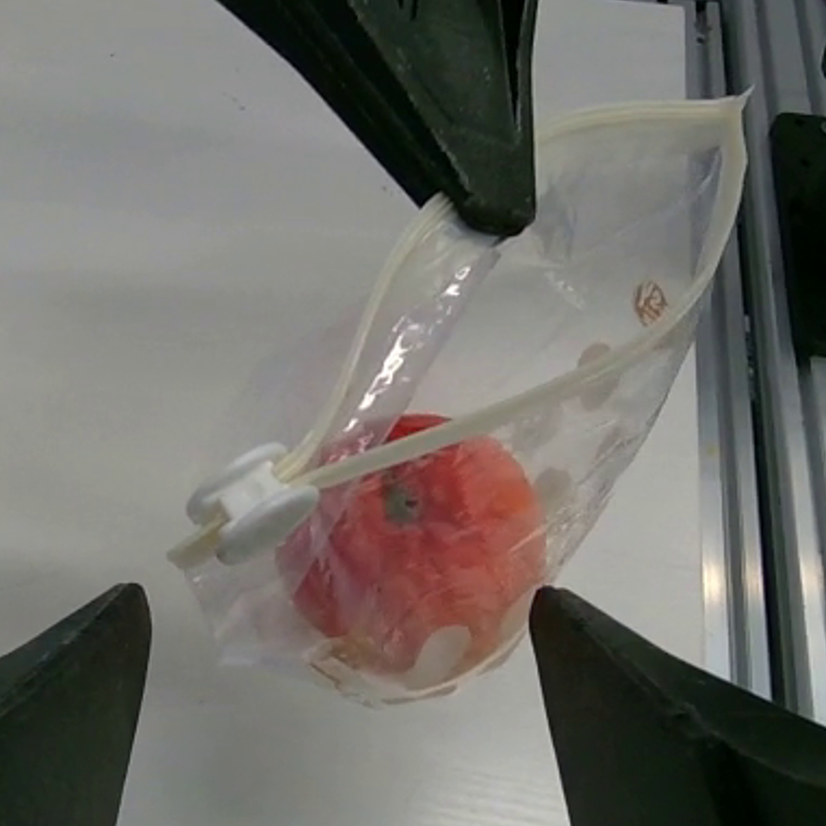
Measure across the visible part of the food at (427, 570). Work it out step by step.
Physical span ≈ 5.3 cm
Endpoints: (304, 616), (542, 529)
Apparent span = √((542 − 304)² + (616 − 529)²) = 253 px
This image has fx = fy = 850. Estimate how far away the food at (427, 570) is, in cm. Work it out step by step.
Distance from the camera = focal length × physical span / apparent span = 850 × 5.3 / 253 = 17.8 cm
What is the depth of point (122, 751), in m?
0.132
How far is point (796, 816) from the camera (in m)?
0.066
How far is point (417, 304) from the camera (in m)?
0.139
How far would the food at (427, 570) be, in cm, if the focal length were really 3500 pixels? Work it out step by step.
Distance from the camera = focal length × physical span / apparent span = 3500 × 5.3 / 253 = 73.3 cm
